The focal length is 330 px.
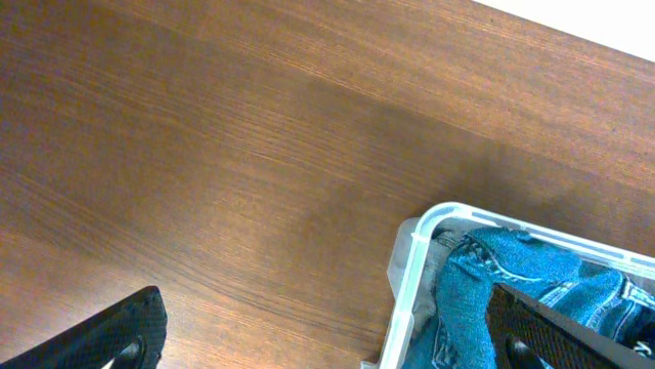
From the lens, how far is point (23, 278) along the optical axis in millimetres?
371

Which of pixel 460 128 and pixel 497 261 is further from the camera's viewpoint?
pixel 460 128

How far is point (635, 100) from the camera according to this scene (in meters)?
0.387

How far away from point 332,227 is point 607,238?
32.0 cm

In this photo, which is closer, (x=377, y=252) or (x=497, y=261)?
(x=497, y=261)

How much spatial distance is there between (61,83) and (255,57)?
225 millimetres

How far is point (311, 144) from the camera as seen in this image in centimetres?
38.0

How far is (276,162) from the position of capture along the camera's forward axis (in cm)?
37.9

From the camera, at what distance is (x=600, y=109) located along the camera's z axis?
38.6 centimetres

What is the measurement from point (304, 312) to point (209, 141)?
0.725ft

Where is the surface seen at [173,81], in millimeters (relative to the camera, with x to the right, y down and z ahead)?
(-179, -119, 380)

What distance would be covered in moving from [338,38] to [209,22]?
151 millimetres

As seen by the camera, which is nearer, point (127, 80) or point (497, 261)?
point (497, 261)

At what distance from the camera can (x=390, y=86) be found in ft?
1.260

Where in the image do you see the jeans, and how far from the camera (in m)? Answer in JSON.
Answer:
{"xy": [481, 287], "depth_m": 0.256}

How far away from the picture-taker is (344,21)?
1.265 ft

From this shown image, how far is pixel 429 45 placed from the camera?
1.267 feet

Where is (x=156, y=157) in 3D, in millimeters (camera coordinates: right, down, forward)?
(-197, -32, 377)
